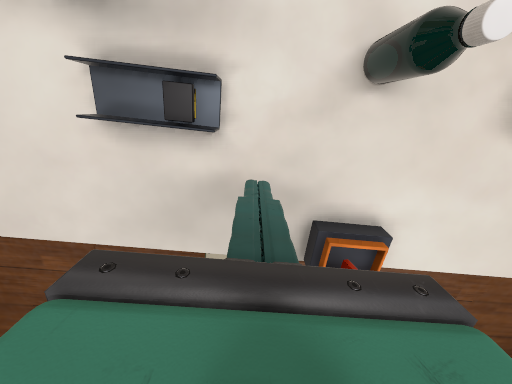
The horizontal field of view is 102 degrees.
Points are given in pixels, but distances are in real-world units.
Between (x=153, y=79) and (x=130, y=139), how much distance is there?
0.322ft

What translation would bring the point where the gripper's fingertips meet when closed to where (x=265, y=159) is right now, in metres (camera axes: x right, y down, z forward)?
(0.015, -0.052, 0.129)

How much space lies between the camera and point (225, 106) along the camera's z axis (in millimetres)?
307

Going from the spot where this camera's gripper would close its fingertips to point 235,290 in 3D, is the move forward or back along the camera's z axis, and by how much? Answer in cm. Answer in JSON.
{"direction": "back", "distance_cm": 14.4}

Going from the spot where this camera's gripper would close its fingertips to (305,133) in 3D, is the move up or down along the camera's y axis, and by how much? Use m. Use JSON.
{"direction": "up", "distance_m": 0.090}

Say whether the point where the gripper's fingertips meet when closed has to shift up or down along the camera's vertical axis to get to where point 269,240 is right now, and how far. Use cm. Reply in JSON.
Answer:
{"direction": "down", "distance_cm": 2.6}

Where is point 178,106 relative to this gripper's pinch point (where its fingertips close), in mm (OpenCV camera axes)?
(-107, -117, 76)

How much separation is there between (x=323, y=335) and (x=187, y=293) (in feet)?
0.128

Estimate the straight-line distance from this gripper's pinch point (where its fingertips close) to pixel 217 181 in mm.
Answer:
157

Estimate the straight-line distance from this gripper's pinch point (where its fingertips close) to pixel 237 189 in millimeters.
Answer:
151

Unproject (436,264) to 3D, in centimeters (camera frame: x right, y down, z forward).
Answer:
(36.6, 14.7, 42.1)

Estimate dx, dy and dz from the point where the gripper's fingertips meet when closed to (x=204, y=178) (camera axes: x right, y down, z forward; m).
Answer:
(-0.087, -0.022, 0.140)

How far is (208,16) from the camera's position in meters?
0.267

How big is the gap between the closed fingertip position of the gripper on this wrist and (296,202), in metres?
0.174

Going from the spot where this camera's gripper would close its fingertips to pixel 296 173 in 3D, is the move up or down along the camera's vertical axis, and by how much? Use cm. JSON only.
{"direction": "up", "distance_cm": 3.0}

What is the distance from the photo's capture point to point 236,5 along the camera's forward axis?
0.865ft

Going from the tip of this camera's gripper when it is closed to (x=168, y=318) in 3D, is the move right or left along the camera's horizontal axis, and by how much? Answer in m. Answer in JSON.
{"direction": "left", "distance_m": 0.023}

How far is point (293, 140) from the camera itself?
32.7cm

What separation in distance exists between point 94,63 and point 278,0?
9.56 inches

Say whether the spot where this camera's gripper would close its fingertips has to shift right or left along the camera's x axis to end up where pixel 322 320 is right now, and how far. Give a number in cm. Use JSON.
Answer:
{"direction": "right", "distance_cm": 1.8}
